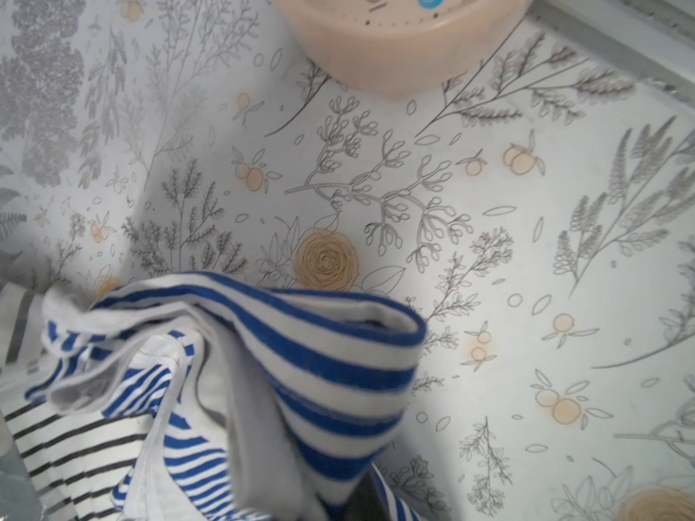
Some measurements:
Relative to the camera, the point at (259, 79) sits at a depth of 0.166 m.
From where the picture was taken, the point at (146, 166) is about 0.194 m away.
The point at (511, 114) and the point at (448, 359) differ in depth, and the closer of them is the point at (511, 114).
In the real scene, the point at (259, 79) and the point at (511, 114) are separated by 0.134 m, point to point.
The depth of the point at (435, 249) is 0.157 m.
